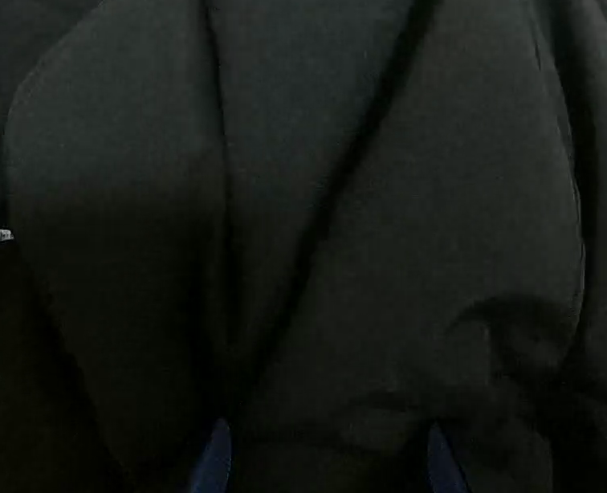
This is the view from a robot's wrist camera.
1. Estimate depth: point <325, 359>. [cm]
Looks like 10.8 cm.
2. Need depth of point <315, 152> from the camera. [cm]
Depth: 11.4 cm.
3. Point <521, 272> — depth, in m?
0.110 m from the camera.
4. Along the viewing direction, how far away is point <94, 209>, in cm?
Estimated at 10.5 cm.
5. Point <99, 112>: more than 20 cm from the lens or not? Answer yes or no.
No.
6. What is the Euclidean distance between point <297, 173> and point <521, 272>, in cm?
Roughly 5.8 cm.
